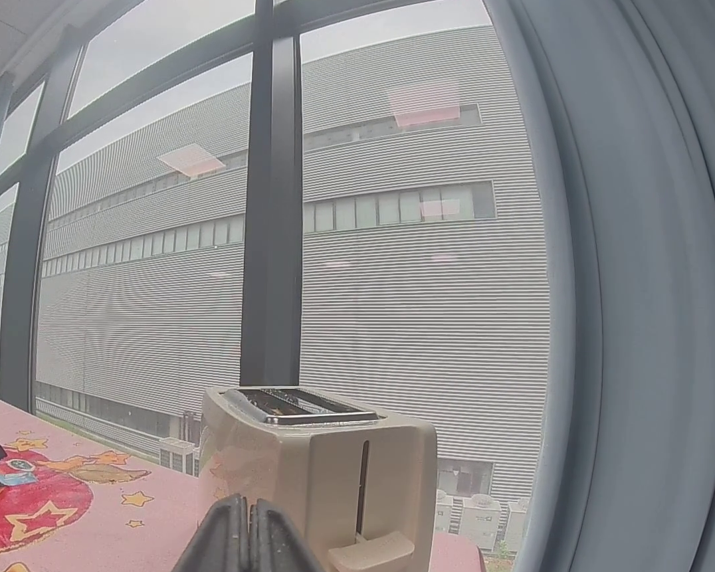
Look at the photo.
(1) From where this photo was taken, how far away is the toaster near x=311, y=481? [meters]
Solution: 0.157 m.
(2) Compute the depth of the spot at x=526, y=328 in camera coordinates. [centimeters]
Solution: 63.5 cm.
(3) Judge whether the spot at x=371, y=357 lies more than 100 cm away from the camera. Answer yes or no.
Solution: No.
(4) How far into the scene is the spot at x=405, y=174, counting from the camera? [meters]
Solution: 0.785 m.
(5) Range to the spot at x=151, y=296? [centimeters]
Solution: 97.5 cm.
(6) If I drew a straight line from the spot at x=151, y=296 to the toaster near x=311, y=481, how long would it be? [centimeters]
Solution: 104.0 cm.
